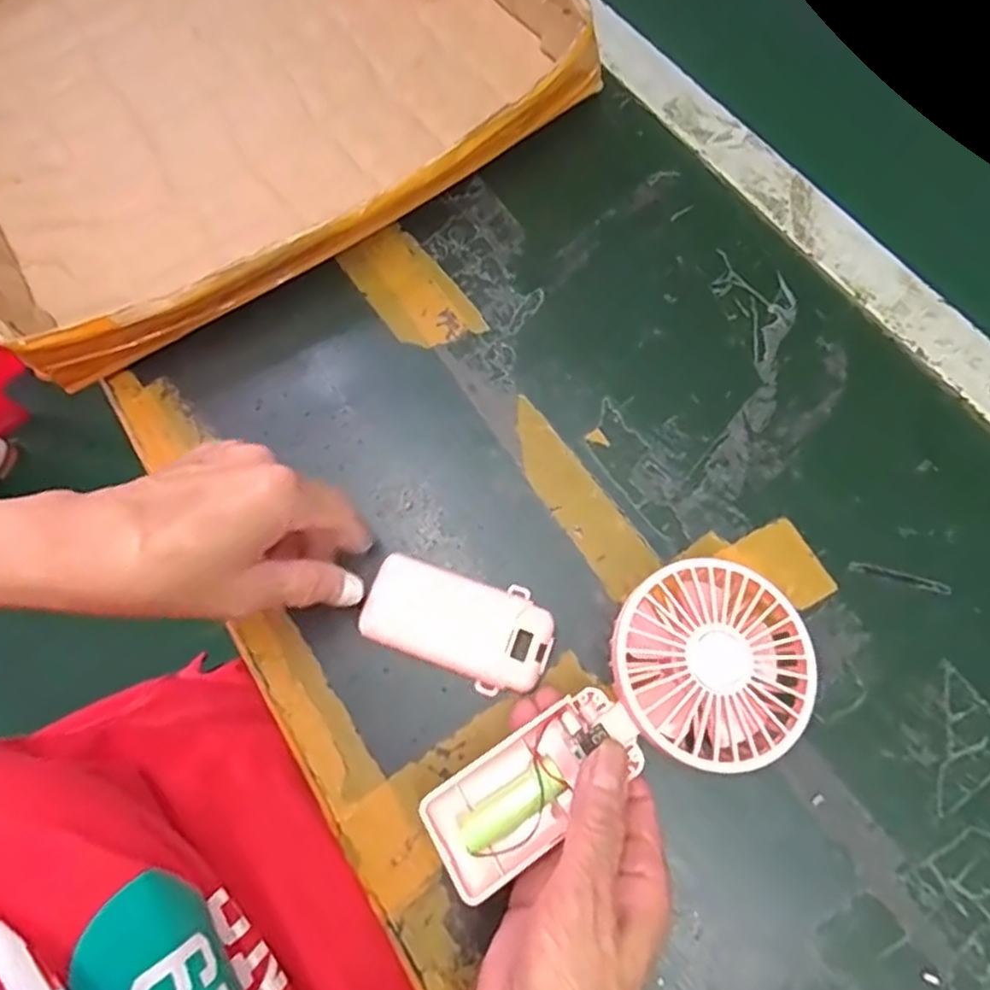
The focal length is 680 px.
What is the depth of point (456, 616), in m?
0.334
